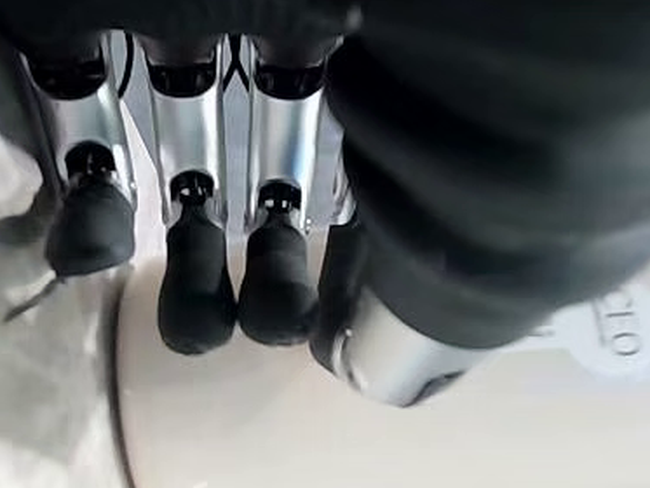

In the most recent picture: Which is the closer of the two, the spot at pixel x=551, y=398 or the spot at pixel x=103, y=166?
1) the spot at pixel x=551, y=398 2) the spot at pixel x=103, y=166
2)
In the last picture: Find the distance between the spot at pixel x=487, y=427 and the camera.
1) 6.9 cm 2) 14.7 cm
2)
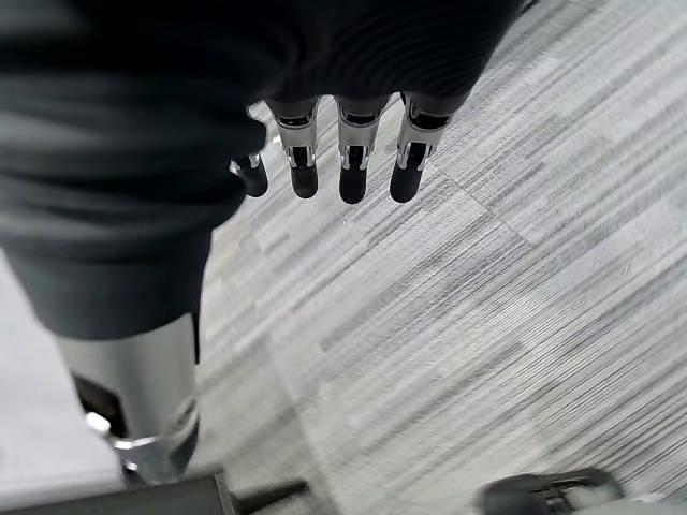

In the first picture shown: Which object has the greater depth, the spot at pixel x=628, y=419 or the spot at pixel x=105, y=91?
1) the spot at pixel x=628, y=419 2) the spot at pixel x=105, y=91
1)
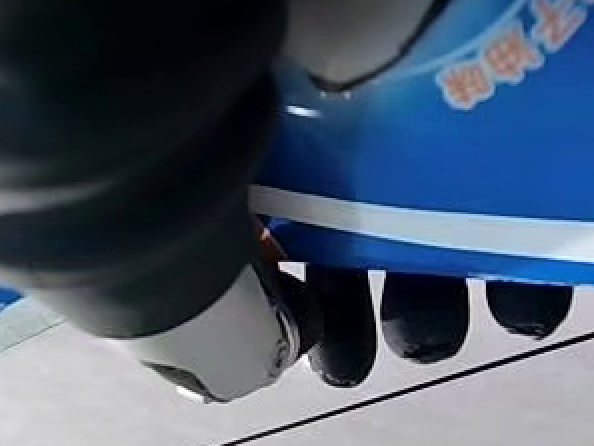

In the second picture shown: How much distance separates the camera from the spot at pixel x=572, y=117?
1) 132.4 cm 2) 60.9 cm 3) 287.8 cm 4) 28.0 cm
2)
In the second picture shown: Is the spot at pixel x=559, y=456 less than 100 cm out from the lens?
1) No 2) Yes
2)
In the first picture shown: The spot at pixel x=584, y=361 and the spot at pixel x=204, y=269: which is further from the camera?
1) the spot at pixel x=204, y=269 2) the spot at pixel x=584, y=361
2)
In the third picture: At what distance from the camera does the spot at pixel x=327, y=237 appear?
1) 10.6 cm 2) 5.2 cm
1)
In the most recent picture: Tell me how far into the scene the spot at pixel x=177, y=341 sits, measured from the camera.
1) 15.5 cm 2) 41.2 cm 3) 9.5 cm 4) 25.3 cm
3)
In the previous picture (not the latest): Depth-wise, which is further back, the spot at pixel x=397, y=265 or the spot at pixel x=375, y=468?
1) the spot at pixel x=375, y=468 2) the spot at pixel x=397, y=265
2)
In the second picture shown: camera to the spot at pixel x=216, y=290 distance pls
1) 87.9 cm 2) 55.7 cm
1)
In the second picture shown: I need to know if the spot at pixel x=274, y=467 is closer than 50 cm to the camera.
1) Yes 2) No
2)
